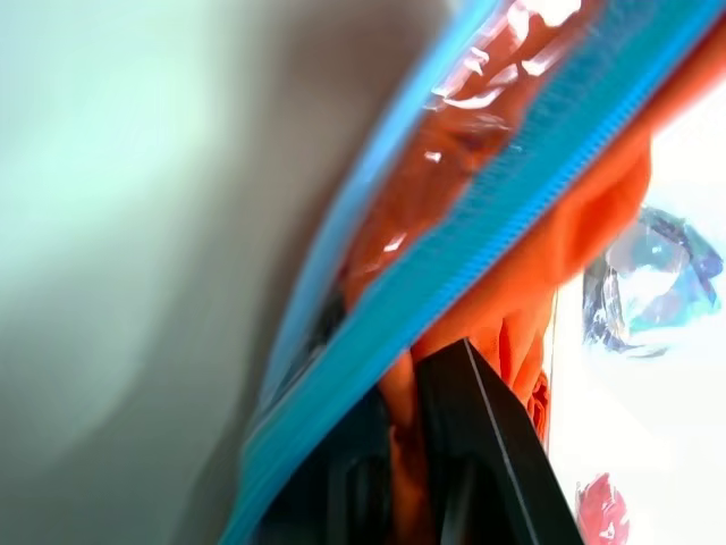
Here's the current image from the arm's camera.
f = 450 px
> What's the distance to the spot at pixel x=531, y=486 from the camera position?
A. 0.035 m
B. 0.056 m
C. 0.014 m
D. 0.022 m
B
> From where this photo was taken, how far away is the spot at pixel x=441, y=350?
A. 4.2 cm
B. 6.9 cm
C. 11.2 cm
B
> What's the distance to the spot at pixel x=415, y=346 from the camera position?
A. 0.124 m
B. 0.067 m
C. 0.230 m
B
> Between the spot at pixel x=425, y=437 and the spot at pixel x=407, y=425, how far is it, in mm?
3 mm
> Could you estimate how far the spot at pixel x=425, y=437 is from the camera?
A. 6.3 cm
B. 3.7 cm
A
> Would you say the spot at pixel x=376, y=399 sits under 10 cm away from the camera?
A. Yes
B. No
A
